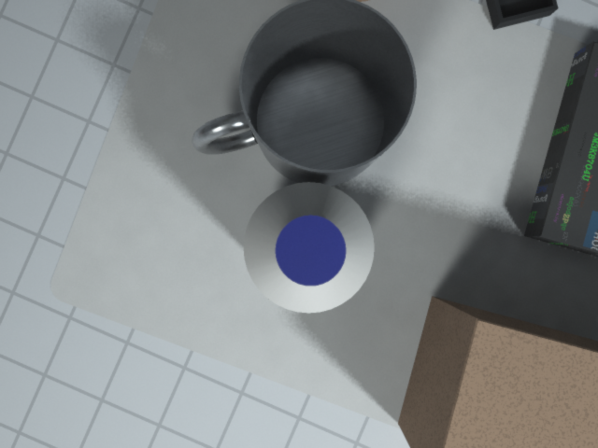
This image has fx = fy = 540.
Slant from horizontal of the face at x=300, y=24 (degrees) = 90°
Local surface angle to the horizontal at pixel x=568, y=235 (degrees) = 0°
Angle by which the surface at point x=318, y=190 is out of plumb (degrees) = 36°
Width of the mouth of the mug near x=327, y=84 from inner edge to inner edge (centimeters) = 8.7 cm
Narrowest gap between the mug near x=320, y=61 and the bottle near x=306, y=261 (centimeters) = 0.5 cm
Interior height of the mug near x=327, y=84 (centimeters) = 9.2 cm
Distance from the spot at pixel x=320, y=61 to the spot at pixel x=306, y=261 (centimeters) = 18.5 cm
